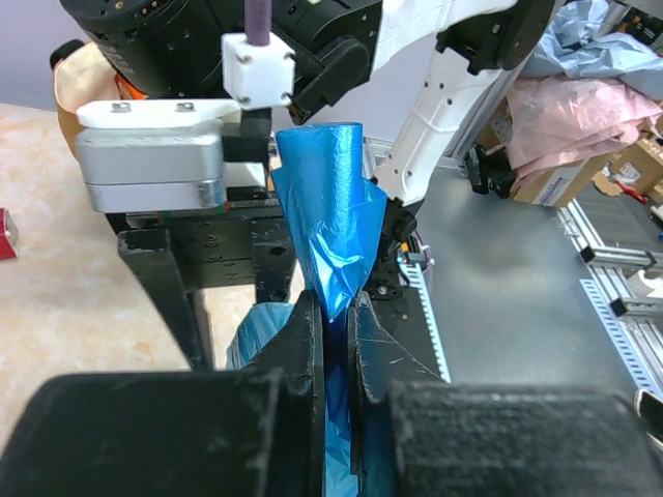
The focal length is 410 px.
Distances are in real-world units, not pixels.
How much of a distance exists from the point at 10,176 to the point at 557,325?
0.892 meters

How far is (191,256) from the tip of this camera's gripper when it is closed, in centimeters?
9.7

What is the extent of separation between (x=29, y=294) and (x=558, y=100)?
89.1 cm

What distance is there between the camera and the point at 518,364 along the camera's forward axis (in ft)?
2.014

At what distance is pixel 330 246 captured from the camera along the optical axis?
0.122 m

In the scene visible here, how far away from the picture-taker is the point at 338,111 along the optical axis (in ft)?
2.724

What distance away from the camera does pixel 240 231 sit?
19.1 centimetres

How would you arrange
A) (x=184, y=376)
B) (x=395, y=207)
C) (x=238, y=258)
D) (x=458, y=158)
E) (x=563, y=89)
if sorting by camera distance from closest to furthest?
1. (x=184, y=376)
2. (x=238, y=258)
3. (x=395, y=207)
4. (x=563, y=89)
5. (x=458, y=158)

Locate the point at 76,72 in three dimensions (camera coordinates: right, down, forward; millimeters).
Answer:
(-262, -177, 401)

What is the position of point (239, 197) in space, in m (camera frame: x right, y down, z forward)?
(-0.044, -0.024, 0.185)

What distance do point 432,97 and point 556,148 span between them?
431 millimetres

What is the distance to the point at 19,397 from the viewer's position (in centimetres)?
41.9

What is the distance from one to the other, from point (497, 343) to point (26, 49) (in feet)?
2.992

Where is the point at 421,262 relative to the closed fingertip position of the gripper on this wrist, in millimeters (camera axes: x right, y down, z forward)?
(143, 4, 545)

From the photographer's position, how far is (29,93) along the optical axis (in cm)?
72.3

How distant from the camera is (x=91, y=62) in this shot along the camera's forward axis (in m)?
0.412

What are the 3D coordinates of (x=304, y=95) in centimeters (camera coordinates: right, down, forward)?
(-1.9, -9.0, 23.6)

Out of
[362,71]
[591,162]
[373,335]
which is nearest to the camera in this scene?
[373,335]

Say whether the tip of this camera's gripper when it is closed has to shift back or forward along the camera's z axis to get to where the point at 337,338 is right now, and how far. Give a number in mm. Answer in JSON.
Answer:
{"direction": "back", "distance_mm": 51}

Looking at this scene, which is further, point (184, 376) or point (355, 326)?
point (355, 326)

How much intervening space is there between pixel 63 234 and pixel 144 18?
0.494 meters

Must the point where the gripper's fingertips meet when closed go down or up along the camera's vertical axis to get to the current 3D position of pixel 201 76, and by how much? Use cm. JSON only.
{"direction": "up", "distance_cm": 10.4}

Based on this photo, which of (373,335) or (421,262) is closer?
(373,335)

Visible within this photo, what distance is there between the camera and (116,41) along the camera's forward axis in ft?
0.552

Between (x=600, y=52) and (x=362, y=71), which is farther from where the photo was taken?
(x=600, y=52)

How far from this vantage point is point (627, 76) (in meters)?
0.704

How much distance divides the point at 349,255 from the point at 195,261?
12.1 cm
